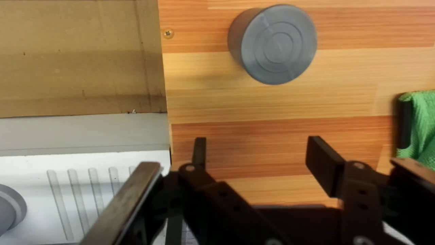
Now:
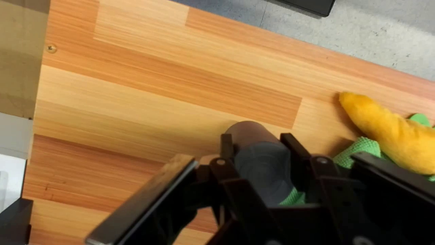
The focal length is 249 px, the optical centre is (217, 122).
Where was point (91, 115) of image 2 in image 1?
[220, 92]
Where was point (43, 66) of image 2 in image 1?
[164, 54]
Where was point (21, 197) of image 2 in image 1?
hidden
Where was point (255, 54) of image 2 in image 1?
out of view
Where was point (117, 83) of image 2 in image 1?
hidden
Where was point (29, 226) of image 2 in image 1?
hidden
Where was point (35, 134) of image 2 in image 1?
[172, 125]
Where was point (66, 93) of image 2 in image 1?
[192, 76]
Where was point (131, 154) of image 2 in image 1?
[265, 119]
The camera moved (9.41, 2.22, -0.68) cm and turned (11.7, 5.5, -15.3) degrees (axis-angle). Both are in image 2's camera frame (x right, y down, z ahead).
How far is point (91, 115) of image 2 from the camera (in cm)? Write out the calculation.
In image 1: (220, 92)
Lens distortion: small
Corrected for the turn = (220, 92) rotated by (-11.7, -5.5, 15.3) degrees = (197, 141)
Disparity in x = 197 − 91 = 106 px
Pixels from centre = 197 − 217 = -20 px
Depth = (focal length × move right − pixels from centre × move ahead) ÷ disparity = (249 × 9.41 − (-20) × (-0.68)) ÷ 106 = (2343.09 − 13.6) ÷ 106 = 2329.49 ÷ 106 = 22.0 cm
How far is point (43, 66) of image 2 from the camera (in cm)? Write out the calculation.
In image 1: (164, 54)
Lens distortion: small
Corrected for the turn = (164, 54) rotated by (-11.7, -5.5, 15.3) degrees = (154, 91)
Disparity in x = 154 − 43 = 111 px
Pixels from centre = 154 − 217 = -63 px
Depth = (focal length × move right − pixels from centre × move ahead) ÷ disparity = (249 × 9.41 − (-63) × (-0.68)) ÷ 111 = (2343.09 − 42.84) ÷ 111 = 2300.25 ÷ 111 = 20.7 cm
